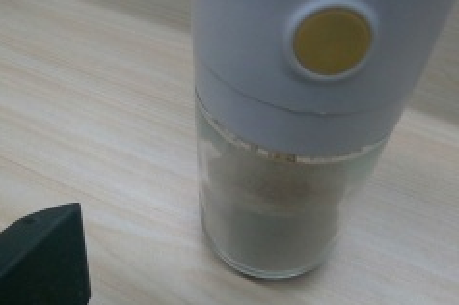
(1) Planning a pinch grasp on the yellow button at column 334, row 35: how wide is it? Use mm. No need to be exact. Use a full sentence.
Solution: The real width of the yellow button at column 334, row 35 is roughly 14 mm.
